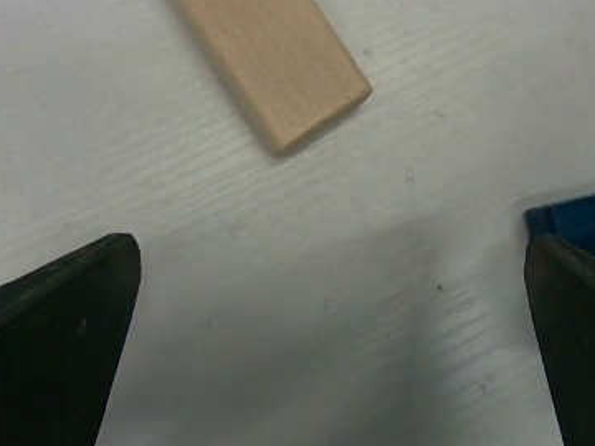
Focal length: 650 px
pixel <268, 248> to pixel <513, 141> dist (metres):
0.081
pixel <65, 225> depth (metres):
0.171
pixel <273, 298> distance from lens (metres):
0.178
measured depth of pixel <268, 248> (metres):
0.178
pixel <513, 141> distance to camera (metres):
0.191
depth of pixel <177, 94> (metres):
0.177
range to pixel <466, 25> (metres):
0.191
